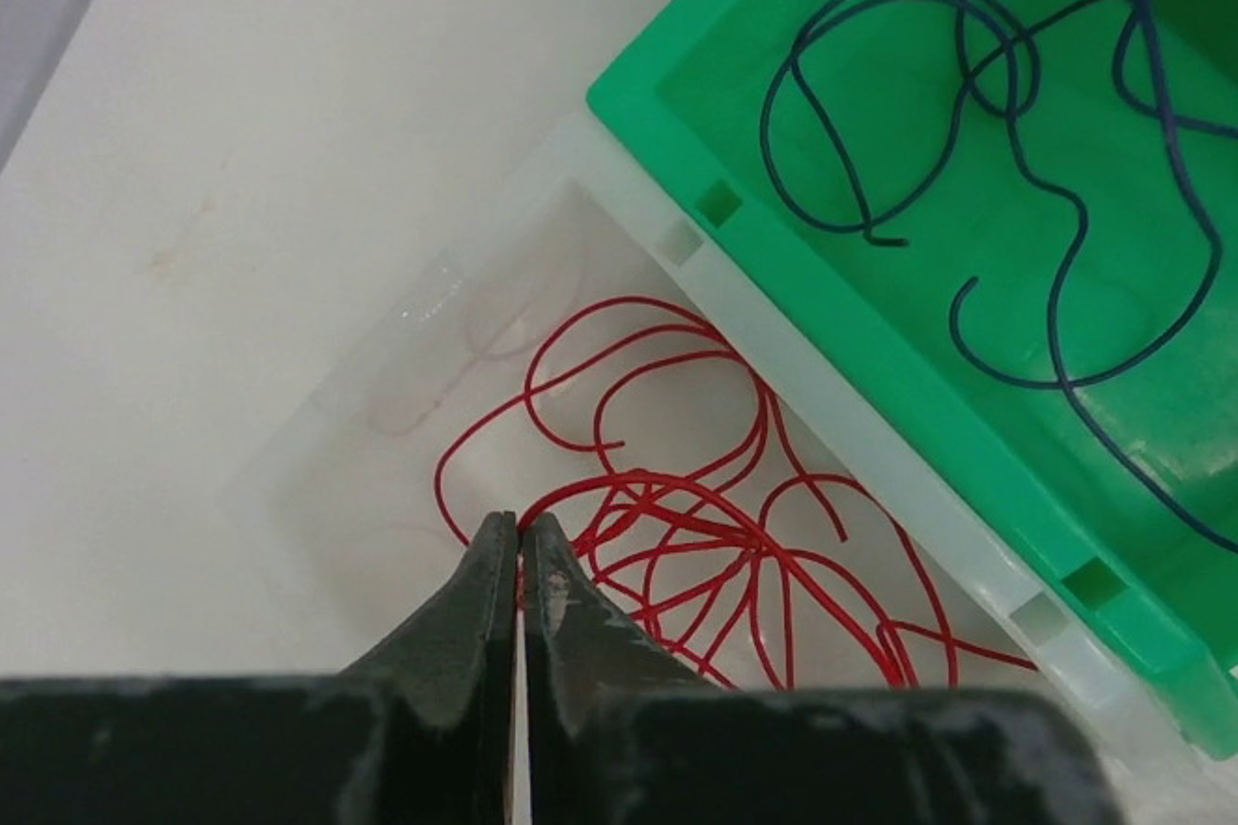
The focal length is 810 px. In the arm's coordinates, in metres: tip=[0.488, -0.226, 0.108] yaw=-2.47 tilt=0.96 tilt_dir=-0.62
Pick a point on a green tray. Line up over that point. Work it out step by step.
Green tray: at (1233, 480)
Spot straight below the gripper: (640, 497)
Offset right in the picture ≈ 0.138 m
Offset up in the picture ≈ 0.005 m
Picture right, in the arm's axes = (cos(yaw), sin(yaw)) = (cos(-2.47), sin(-2.47)) = (-0.783, -0.622)
Picture up, in the arm's axes = (-sin(yaw), cos(yaw)) = (0.622, -0.783)
Move = offset right · picture right + offset up · picture up = 0.138 · (-0.783, -0.622) + 0.005 · (0.622, -0.783) = (-0.105, -0.090) m
Target = tip + move = (0.488, -0.226) + (-0.105, -0.090) = (0.383, -0.316) m
Distance to move = √((-0.105)² + (-0.090)²) = 0.138 m
Lined up before moving (within 0.02 m)? 0.138 ≥ 0.02, so no
